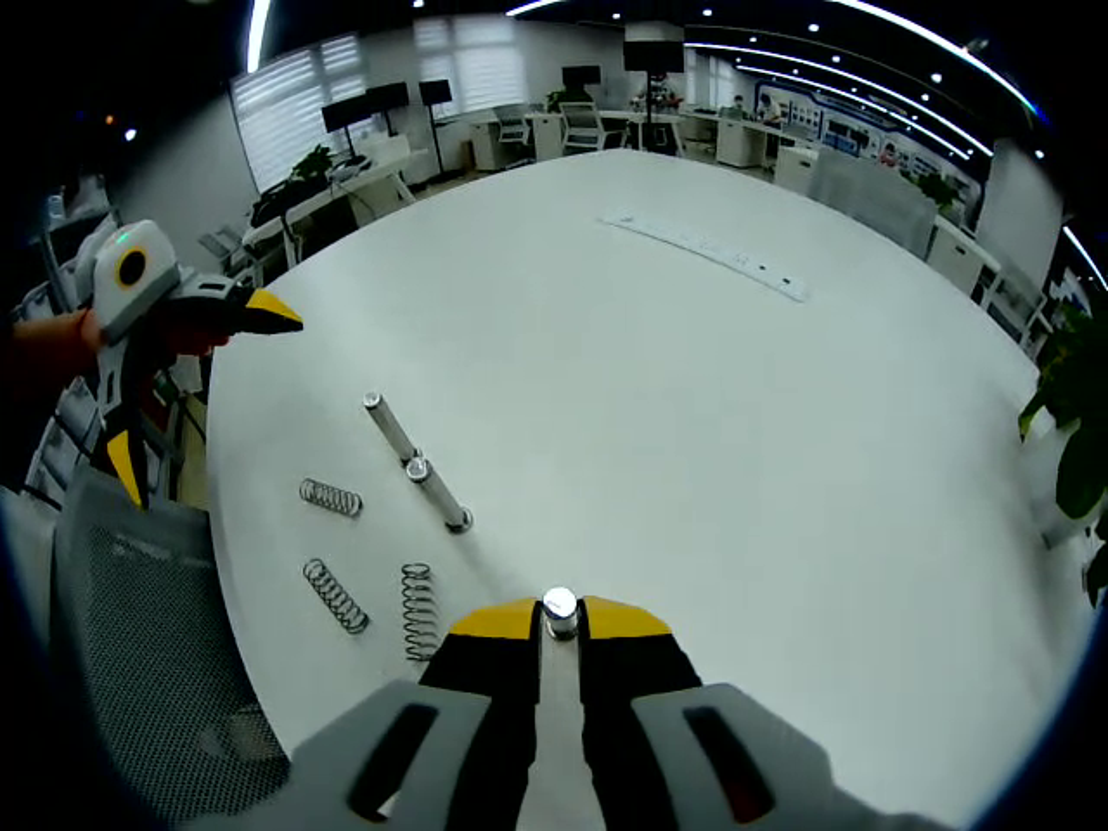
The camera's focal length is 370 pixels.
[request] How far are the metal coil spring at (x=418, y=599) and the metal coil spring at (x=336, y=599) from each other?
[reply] 5.1 centimeters
